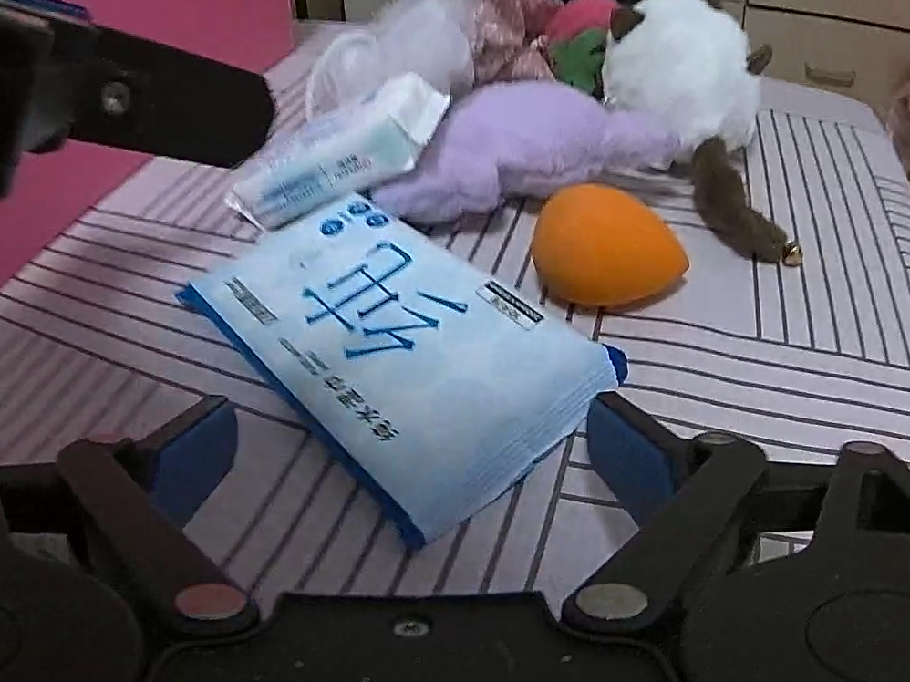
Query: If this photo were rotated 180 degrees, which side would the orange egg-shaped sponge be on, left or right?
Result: Left
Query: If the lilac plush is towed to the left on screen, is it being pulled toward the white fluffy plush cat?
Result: No
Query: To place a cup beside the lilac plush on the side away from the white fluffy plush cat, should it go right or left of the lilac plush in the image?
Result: Left
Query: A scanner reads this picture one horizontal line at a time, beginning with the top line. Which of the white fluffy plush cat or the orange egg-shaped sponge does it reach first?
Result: The white fluffy plush cat
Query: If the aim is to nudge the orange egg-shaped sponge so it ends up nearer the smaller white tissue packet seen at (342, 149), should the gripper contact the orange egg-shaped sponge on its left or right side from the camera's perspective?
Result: Right
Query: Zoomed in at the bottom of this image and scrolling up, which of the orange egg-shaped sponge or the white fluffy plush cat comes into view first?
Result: The orange egg-shaped sponge
